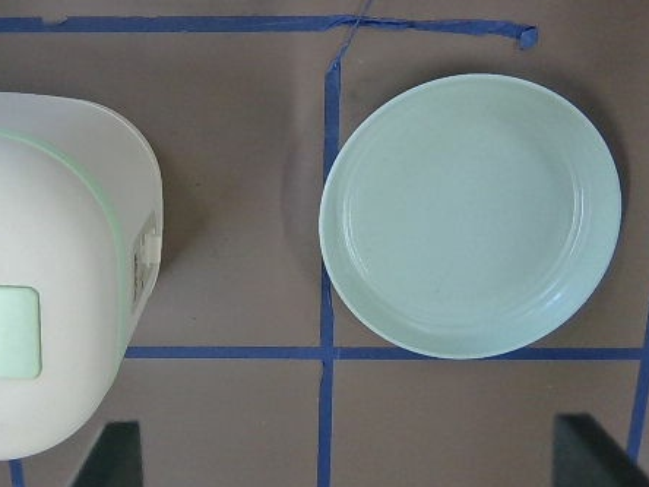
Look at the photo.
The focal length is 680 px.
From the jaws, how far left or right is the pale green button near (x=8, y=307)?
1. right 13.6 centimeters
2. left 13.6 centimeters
2
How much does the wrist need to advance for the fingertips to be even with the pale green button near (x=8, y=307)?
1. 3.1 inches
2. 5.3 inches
2
